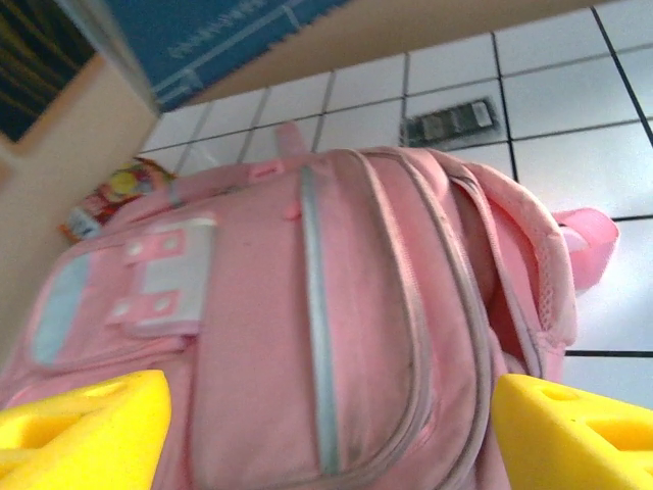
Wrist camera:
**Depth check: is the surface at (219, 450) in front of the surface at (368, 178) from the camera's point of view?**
Yep.

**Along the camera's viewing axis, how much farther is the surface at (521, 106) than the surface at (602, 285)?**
4.7 in.

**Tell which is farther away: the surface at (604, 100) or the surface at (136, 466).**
The surface at (604, 100).

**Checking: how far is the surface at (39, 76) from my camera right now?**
20.2 in.

